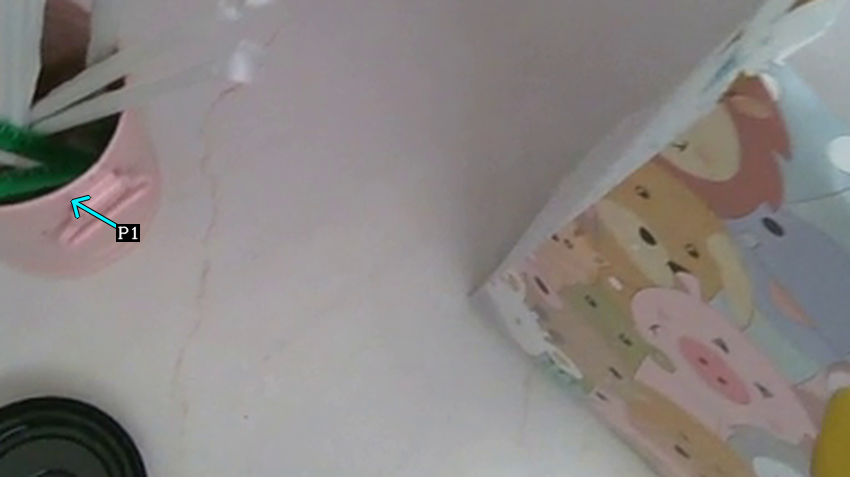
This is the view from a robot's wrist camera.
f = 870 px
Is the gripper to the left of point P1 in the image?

no

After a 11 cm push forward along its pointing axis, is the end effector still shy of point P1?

yes

